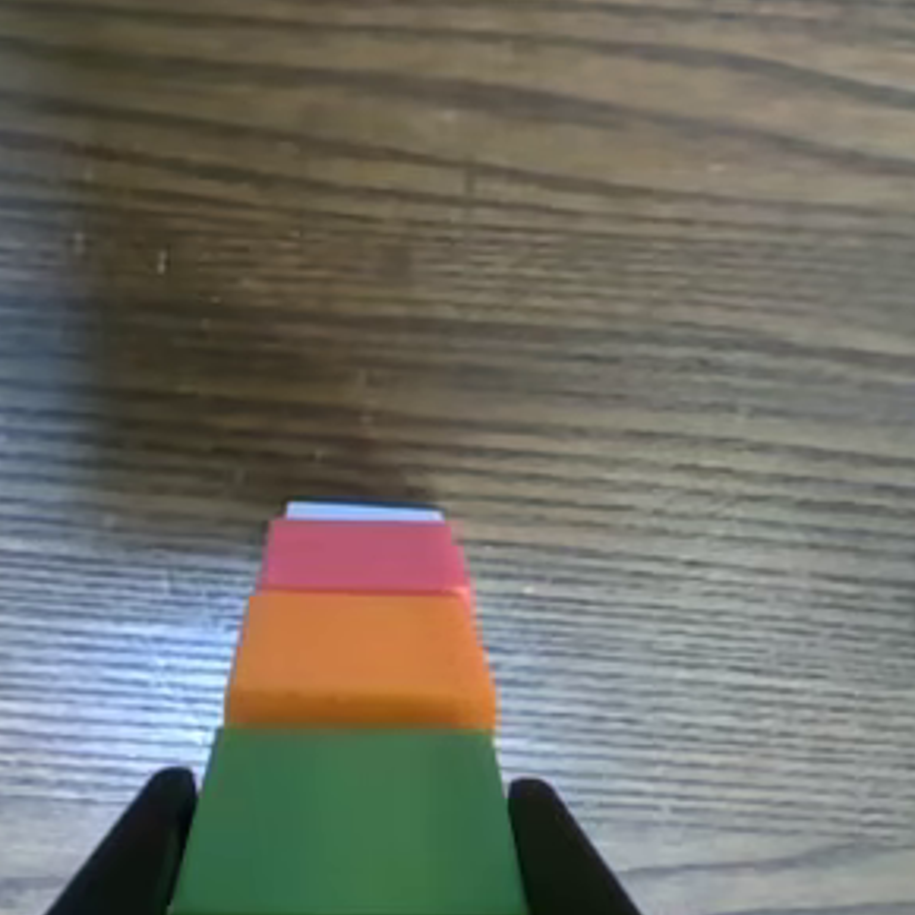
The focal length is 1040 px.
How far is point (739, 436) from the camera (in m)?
0.169
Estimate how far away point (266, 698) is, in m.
0.098
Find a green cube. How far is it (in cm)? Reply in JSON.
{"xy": [345, 913], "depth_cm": 7.3}
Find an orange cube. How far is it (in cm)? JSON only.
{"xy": [354, 661], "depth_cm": 10.5}
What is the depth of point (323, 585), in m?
0.122
